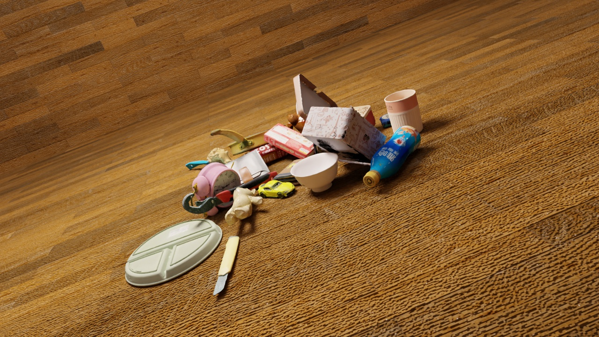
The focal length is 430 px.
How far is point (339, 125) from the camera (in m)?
0.99
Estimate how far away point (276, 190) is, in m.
1.06
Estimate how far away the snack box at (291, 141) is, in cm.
126.1
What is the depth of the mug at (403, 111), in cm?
115.7
